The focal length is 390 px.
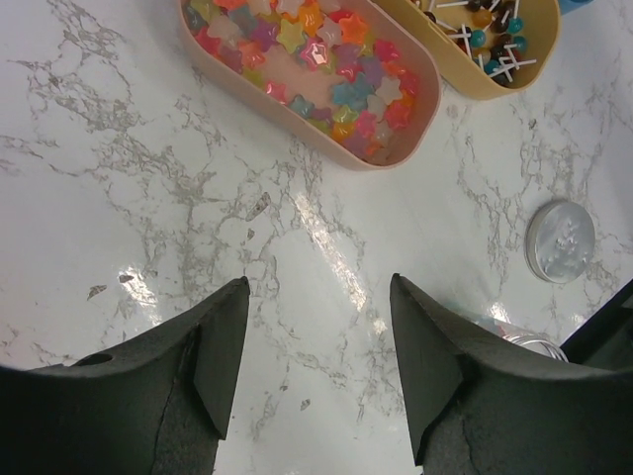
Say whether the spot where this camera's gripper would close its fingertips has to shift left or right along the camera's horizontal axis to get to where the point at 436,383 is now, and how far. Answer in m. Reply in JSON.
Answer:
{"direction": "right", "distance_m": 0.028}

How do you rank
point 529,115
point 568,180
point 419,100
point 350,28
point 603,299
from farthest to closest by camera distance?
point 603,299, point 568,180, point 529,115, point 419,100, point 350,28

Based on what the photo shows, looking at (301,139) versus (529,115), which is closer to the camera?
(301,139)

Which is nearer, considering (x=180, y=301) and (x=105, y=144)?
(x=105, y=144)

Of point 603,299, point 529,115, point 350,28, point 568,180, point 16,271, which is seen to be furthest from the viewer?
point 603,299

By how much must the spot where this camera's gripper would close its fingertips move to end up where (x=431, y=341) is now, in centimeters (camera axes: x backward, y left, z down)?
(5.6, -2.8, 0.6)

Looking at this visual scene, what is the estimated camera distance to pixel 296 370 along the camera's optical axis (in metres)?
0.317

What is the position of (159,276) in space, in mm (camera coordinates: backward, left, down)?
(-276, 116, 27)

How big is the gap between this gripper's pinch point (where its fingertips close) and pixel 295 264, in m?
0.161

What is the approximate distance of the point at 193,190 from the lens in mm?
279

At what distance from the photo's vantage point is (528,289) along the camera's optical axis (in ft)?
1.297

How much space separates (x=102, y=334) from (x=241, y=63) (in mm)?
213

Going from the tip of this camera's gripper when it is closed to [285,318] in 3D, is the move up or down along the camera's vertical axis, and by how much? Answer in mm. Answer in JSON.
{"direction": "down", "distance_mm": 45}

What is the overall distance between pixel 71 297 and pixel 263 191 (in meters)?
0.150

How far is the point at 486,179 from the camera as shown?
0.365 meters

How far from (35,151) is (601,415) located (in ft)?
0.997

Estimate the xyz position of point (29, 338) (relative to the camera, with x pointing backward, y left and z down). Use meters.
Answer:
(-0.252, 0.193, 0.066)

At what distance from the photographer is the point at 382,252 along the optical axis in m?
0.335

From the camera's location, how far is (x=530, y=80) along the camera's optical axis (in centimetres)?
32.0

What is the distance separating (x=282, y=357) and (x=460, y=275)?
18.1 centimetres

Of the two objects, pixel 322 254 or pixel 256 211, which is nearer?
pixel 256 211

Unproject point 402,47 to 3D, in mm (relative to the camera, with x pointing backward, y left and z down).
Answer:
(-290, -60, -144)

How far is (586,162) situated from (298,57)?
326 millimetres

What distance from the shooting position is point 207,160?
280mm

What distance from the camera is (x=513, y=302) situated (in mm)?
390

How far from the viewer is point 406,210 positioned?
339 millimetres

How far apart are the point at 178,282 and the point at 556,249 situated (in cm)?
35.8
